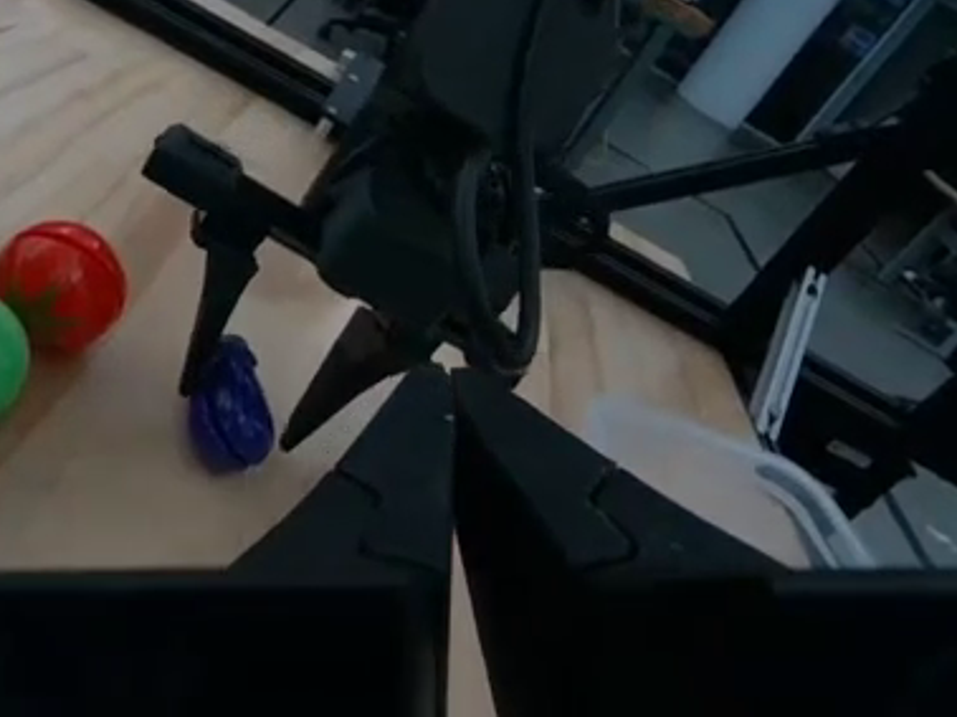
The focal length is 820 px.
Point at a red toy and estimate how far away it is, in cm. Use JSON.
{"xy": [56, 277], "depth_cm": 32.6}
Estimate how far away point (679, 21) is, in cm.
235.9
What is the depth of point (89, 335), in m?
0.342
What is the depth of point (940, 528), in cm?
299.3
